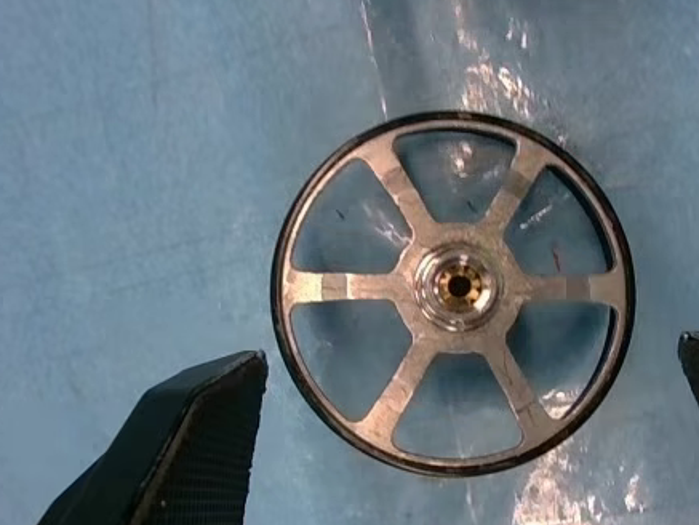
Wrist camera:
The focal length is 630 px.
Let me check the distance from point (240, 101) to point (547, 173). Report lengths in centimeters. Around 8.3 centimeters.
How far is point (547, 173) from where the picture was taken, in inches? Maybe 6.0 inches.
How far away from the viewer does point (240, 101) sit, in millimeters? 172 millimeters.
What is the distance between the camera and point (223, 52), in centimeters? It's about 17.2 centimeters away.
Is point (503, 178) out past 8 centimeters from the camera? Yes.
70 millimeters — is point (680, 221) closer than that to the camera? No.
